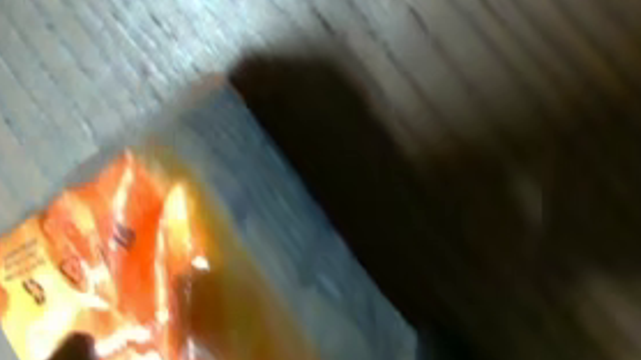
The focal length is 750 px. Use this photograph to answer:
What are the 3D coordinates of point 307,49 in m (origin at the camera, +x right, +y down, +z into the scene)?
(-0.002, -0.019, 0.110)

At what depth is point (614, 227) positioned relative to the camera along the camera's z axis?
10.6 cm

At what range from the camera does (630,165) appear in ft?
0.333

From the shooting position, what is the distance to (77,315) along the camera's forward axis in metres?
0.111

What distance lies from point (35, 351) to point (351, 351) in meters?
0.050

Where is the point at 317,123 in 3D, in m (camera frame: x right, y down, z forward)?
(-0.001, -0.009, 0.115)

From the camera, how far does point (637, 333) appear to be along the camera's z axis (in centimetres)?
11.3

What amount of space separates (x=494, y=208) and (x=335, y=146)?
2.5 centimetres

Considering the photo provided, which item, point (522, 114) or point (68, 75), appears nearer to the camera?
point (522, 114)

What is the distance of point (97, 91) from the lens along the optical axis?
0.128 metres

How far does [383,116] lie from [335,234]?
0.020 meters

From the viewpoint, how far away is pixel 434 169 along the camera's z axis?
0.367 ft

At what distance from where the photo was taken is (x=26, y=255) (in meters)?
0.113

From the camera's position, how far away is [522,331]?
0.119 m

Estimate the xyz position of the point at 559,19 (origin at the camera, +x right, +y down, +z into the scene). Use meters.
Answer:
(0.030, -0.020, 0.096)

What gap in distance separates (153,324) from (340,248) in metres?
0.030

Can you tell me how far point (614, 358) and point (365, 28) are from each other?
0.060 m

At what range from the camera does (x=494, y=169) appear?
0.356 ft

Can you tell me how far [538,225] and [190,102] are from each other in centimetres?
5.6

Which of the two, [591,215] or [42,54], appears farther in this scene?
[42,54]
